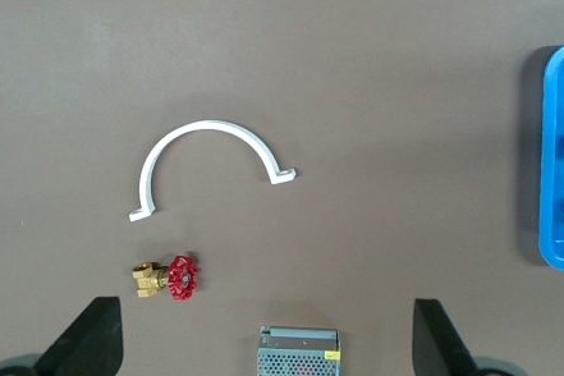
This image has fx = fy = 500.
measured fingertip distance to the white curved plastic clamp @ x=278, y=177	40 cm.
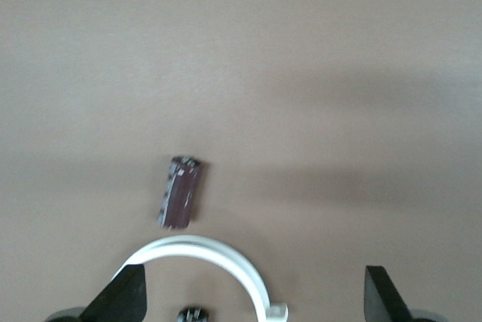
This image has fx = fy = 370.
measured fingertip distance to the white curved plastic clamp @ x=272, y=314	22 cm.
